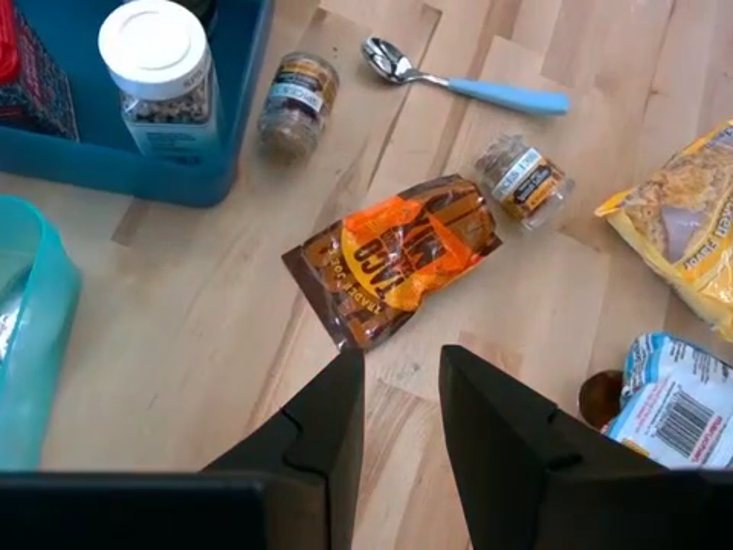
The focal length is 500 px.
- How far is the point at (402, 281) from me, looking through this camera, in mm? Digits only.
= 300
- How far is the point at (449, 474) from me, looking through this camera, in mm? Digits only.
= 285
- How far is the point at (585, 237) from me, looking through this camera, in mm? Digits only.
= 346
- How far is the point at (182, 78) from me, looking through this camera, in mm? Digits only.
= 212
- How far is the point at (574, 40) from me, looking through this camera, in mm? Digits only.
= 399
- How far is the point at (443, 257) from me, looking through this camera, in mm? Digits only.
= 301
